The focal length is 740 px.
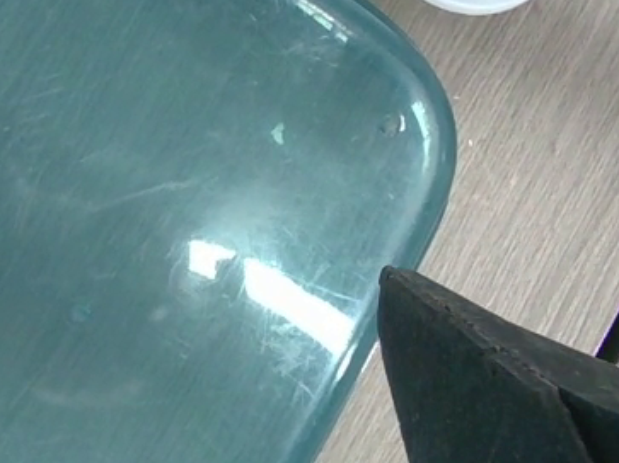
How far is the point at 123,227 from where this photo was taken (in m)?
0.259

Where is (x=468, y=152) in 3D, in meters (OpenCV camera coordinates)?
(0.077, -0.040, 0.384)

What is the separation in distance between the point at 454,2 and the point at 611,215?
0.584ft

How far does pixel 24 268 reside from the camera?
25.1 centimetres

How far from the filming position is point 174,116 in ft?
0.871

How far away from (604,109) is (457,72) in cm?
7.8

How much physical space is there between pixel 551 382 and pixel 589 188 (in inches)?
12.86

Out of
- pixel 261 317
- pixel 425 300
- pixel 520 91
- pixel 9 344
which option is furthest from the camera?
pixel 520 91

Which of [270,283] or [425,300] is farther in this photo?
[270,283]

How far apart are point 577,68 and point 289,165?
0.198 meters

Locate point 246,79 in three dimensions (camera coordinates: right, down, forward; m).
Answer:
(-0.024, -0.057, 0.273)

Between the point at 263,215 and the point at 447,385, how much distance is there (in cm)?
16.1

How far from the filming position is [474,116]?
15.20 inches

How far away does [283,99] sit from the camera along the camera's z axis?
0.905 ft

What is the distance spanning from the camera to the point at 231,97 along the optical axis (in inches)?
10.67

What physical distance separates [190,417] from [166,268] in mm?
54

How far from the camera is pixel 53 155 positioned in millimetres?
254

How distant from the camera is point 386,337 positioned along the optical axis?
0.493 feet

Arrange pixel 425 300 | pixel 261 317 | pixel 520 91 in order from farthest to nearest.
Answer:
pixel 520 91 → pixel 261 317 → pixel 425 300

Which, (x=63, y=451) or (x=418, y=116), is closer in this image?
(x=63, y=451)

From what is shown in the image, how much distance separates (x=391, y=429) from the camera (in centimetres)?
37.0

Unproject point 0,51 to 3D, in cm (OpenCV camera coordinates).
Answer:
(-11.2, -6.6, 25.1)

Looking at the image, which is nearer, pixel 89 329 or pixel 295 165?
pixel 89 329
